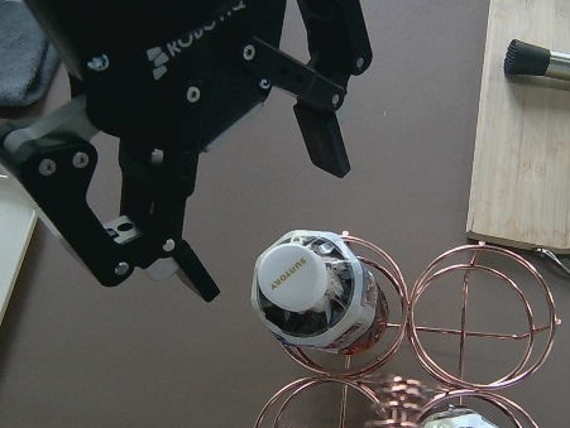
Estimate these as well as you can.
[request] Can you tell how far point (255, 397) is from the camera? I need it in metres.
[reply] 0.467 m
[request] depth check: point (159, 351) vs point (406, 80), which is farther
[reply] point (406, 80)
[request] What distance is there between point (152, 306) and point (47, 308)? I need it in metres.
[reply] 0.084 m
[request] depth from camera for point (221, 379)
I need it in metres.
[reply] 0.472 m
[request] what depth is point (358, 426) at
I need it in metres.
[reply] 0.457 m
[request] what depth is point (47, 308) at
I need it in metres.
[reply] 0.495 m
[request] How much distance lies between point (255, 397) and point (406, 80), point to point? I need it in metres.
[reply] 0.328 m
